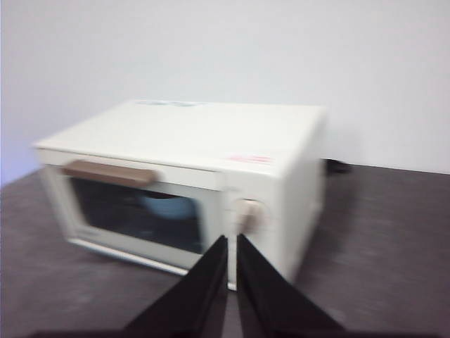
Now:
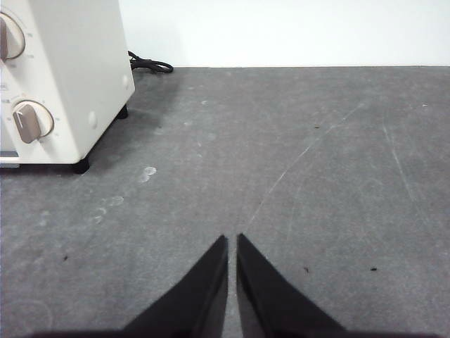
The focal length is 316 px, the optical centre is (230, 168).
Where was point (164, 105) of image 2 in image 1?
[345, 221]
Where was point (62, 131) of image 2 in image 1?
hidden
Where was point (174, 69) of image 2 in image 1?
[350, 167]
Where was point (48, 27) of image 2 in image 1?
[287, 208]
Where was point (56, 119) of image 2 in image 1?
hidden
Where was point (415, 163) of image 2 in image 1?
out of view
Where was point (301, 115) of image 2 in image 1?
out of view
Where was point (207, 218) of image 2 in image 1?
out of view
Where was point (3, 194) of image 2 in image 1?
hidden
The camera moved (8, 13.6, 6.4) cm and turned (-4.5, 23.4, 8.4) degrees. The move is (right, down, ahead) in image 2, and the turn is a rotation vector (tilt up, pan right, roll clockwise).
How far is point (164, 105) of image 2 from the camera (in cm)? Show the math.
Match in image 1: (345, 221)
Lens distortion: small
With the camera's turn undone = (345, 221) rotated by (4.5, -23.4, -8.4) degrees = (215, 186)
Parallax in y = 186 − 105 = 81 px
Pixels from centre = 186 − 168 = 18 px
Depth = (focal length × move down − pixels from centre × move ahead) / parallax = (316 × 13.6 − 18 × 6.4) / 81 = (4297.6 − 115.2) / 81 = 4182.4 / 81 = 51.6 cm
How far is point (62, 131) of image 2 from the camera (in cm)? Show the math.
Match in image 1: hidden, so can't triangulate
Depth by eye ≈ 30.9 cm
